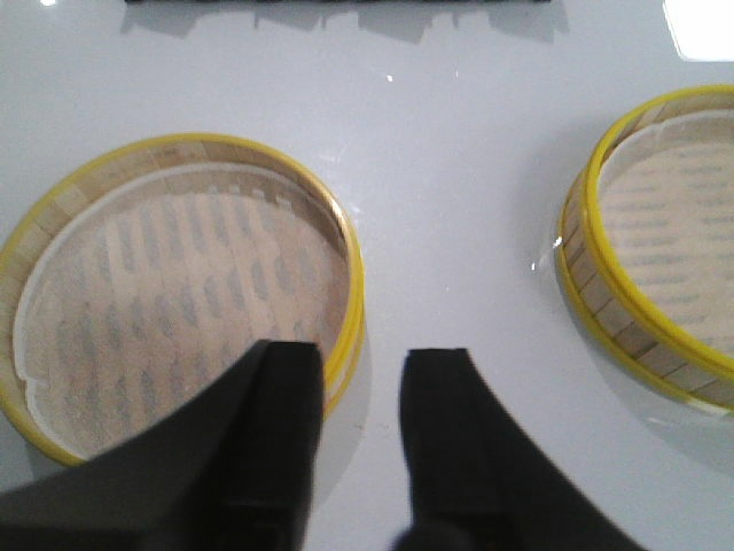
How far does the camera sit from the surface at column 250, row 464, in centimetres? About 7.8 cm from the camera.
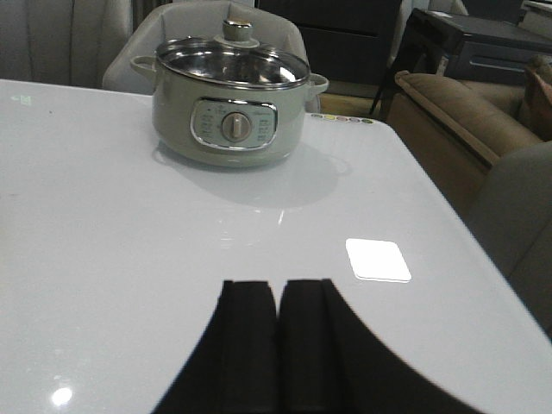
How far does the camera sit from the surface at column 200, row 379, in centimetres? About 7.6 cm from the camera.
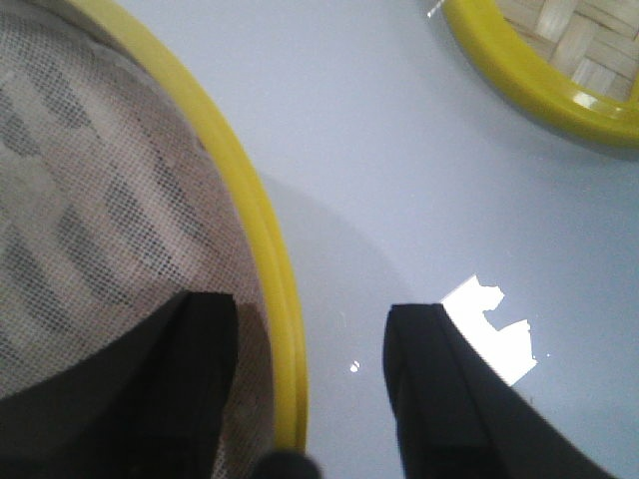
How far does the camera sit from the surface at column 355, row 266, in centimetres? About 22.6 cm from the camera.
